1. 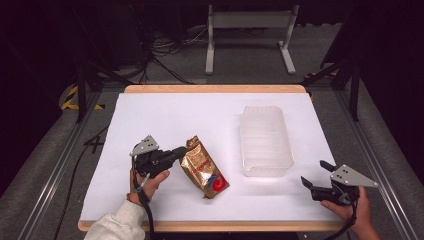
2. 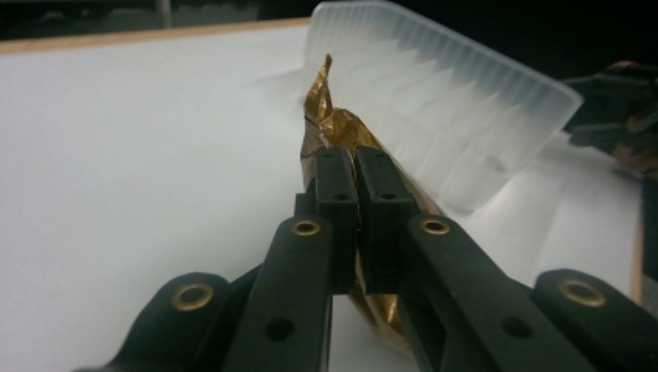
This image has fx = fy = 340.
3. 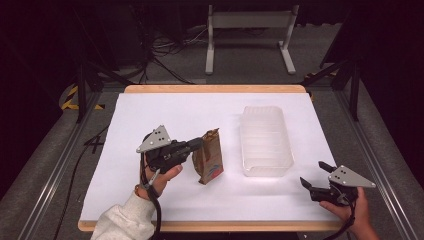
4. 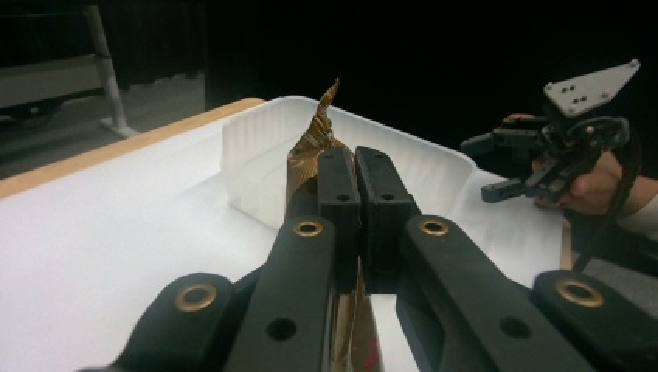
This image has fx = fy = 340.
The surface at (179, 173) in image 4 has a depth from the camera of 0.424 meters.
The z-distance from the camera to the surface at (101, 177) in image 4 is 0.396 meters.
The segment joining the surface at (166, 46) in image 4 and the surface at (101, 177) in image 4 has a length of 2.306 meters.
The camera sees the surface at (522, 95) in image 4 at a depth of 0.838 meters.
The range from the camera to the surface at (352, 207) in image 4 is 0.084 meters.
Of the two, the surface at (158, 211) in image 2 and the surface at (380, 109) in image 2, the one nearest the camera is the surface at (158, 211) in image 2.
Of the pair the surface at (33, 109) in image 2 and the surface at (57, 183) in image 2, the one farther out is the surface at (33, 109) in image 2.
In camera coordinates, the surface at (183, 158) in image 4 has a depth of 0.452 meters.
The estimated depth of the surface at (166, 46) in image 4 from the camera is 2.315 meters.
